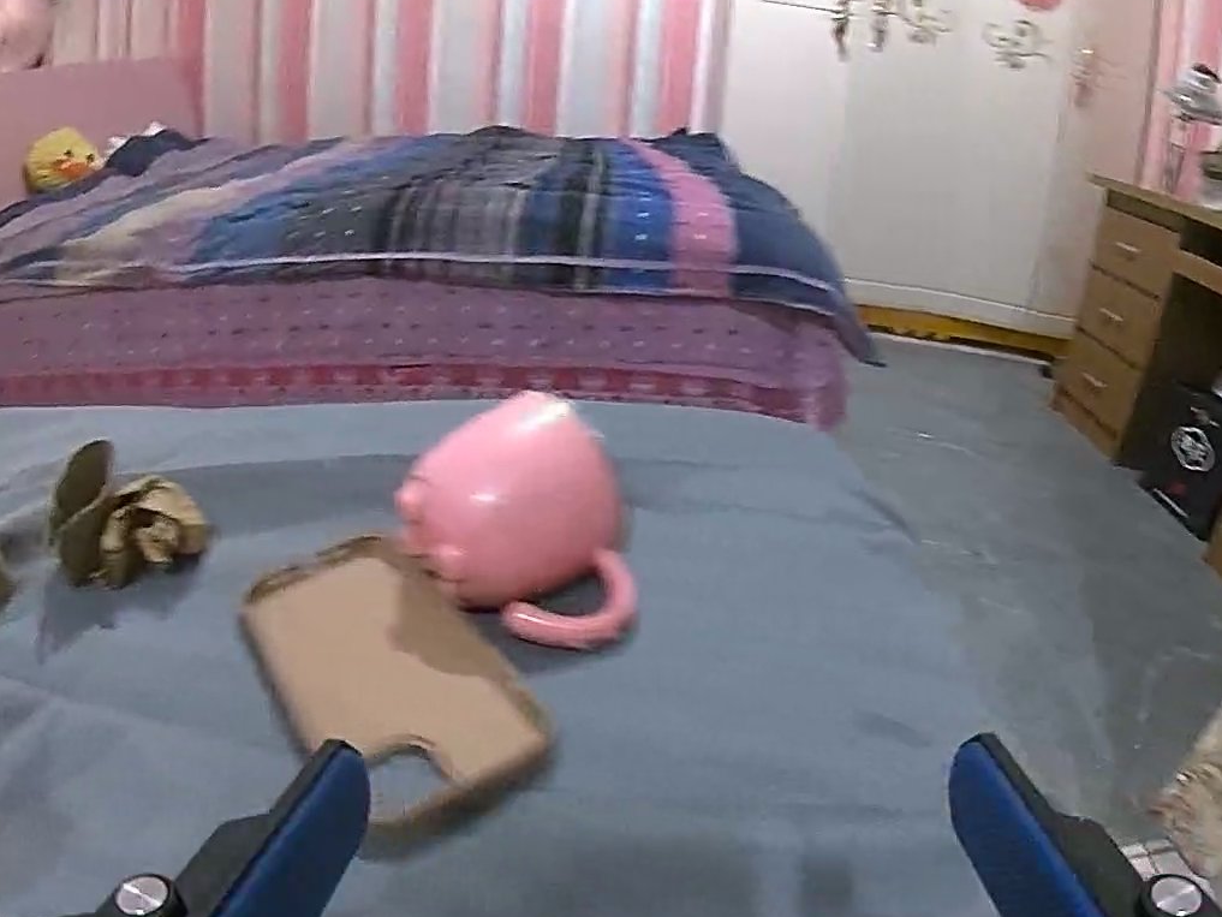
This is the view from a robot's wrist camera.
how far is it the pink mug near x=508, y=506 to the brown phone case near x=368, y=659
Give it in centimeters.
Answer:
7.9 cm
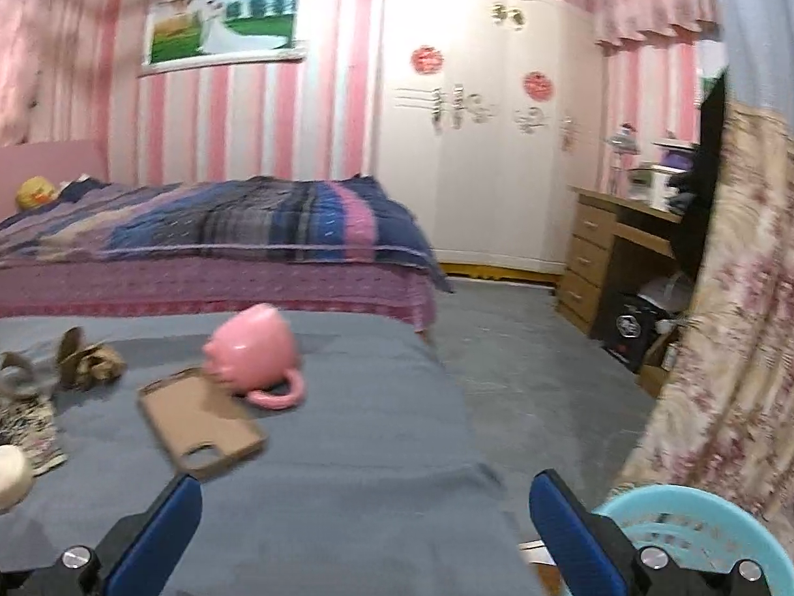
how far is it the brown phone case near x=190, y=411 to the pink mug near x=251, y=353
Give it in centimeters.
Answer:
7.9 cm
